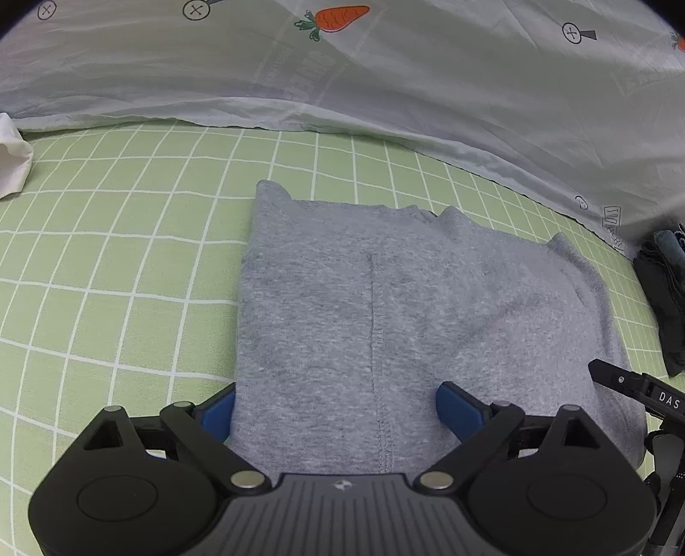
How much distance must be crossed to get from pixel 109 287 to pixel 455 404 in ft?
0.694

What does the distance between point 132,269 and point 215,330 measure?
7.6 centimetres

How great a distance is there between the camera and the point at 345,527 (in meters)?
0.048

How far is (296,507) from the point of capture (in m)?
0.053

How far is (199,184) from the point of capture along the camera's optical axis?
0.736 ft

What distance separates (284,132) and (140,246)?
0.185 m

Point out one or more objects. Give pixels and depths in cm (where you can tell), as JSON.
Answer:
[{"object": "small white cloth", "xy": [13, 158]}, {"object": "grey marl knit garment", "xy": [385, 308], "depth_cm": 17.0}, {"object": "white grid", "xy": [106, 264], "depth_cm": 17.4}]

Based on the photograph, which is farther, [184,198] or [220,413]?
[184,198]

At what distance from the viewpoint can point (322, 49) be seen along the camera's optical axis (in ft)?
0.784

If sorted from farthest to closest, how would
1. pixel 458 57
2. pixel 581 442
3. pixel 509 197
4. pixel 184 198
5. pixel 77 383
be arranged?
pixel 509 197
pixel 458 57
pixel 184 198
pixel 77 383
pixel 581 442

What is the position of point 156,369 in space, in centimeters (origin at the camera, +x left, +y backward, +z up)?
(10.5, -15.7, -3.2)

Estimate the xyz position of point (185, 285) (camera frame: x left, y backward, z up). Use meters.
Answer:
(0.099, -0.185, 0.017)

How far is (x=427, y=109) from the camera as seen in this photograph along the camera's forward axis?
0.308 meters

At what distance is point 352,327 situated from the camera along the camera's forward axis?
158 mm

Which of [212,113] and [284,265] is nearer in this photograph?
[284,265]

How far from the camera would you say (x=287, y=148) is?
0.271 meters

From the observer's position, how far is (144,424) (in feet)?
0.265

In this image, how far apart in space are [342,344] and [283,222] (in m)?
0.086
